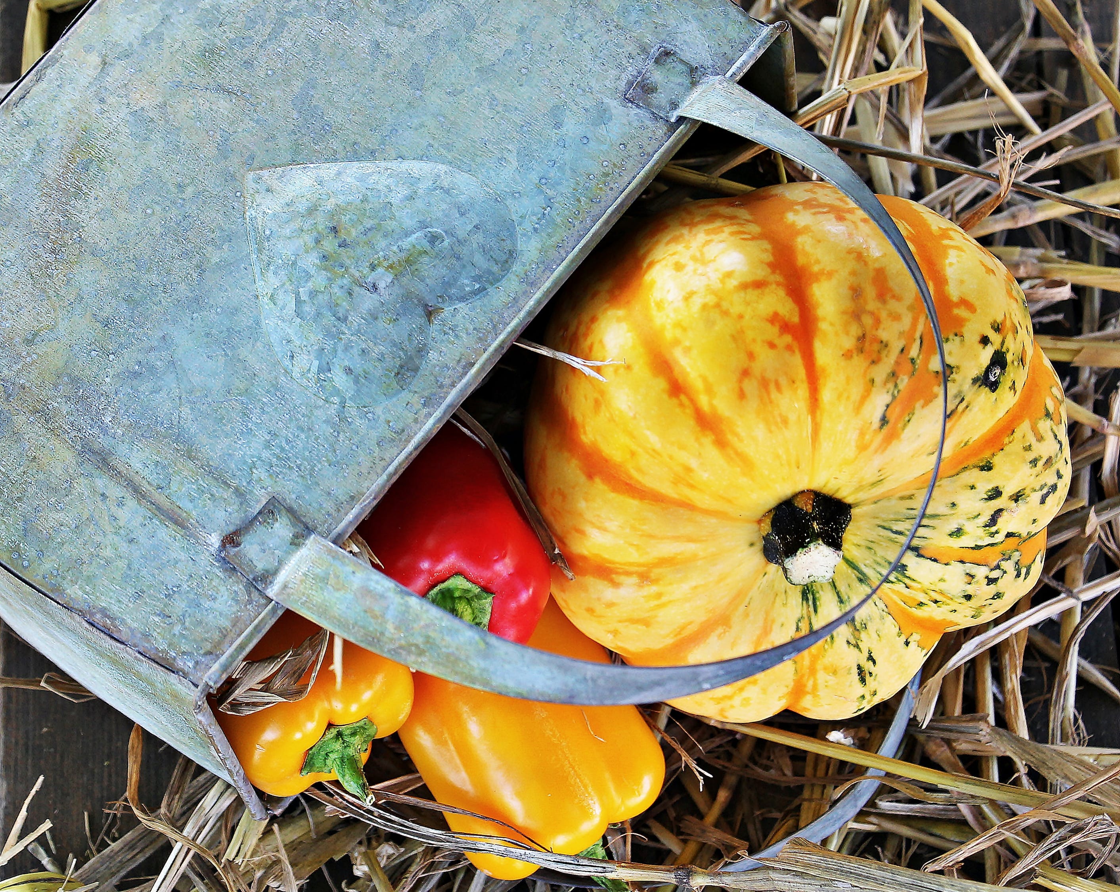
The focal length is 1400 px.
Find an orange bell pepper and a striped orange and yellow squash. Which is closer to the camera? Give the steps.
Orange bell pepper: pixel (532, 758), depth ≈ 46.2 cm
Striped orange and yellow squash: pixel (794, 444), depth ≈ 38.4 cm
Compare the depths: 38.4 < 46.2
Answer: striped orange and yellow squash
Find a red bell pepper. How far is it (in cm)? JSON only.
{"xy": [460, 538], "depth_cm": 41.9}
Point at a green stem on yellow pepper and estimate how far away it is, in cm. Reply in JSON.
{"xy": [343, 754], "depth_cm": 43.3}
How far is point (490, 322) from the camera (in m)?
0.366
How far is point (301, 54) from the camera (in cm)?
37.7
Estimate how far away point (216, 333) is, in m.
0.366
